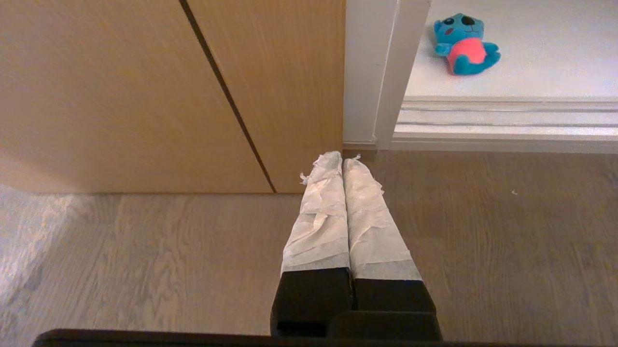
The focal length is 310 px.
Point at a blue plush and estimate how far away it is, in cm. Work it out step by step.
Location: (473, 56)
Endpoints: (447, 18), (480, 72)
Span in pixels = sqrt((480 - 447)**2 + (72 - 18)**2) = 63 px
Physical span ~ 16.3 cm
Distance = focal length * physical span / span in pixels = 310 * 16.3 / 63 = 80.2 cm
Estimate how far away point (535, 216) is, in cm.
71.9
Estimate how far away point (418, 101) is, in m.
0.781
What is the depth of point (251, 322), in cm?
67.1
